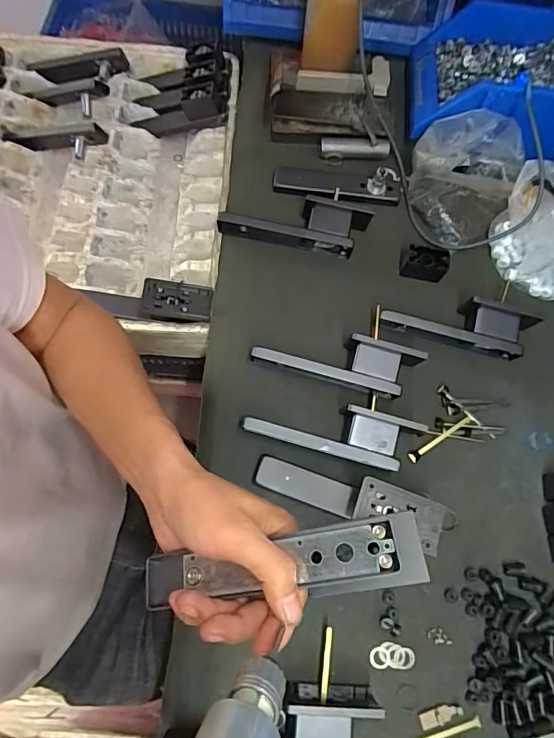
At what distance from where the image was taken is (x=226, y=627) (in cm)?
27.3

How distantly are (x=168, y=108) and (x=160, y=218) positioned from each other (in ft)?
0.584

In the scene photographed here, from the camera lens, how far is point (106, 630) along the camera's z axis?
52.8 centimetres

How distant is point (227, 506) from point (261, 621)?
0.236 feet

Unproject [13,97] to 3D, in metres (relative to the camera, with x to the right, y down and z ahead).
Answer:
(-0.407, -0.420, 0.713)

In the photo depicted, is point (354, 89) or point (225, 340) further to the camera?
point (354, 89)

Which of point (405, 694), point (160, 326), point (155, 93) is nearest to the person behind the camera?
point (405, 694)

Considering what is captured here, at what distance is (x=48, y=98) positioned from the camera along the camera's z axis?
0.724m

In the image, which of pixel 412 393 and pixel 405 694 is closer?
pixel 405 694

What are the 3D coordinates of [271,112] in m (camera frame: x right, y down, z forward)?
(-0.008, -0.362, 0.651)

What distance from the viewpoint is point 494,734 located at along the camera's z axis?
425 mm

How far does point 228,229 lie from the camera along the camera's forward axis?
57.5 cm

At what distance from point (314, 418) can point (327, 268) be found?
0.637ft

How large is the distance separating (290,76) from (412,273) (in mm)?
297

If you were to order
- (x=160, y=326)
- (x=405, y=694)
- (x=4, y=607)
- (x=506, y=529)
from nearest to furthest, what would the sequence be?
(x=4, y=607), (x=405, y=694), (x=506, y=529), (x=160, y=326)

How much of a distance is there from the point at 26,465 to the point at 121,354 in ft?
0.389

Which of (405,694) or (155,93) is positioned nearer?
(405,694)

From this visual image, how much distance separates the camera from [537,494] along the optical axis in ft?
1.666

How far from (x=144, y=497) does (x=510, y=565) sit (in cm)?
38.1

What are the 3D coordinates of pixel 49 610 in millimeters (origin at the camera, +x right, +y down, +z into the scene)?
(-214, 227, 433)

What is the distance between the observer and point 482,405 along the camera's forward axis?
0.534 meters

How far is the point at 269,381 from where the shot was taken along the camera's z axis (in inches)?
20.53

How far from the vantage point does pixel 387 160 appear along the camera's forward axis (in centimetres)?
63.2
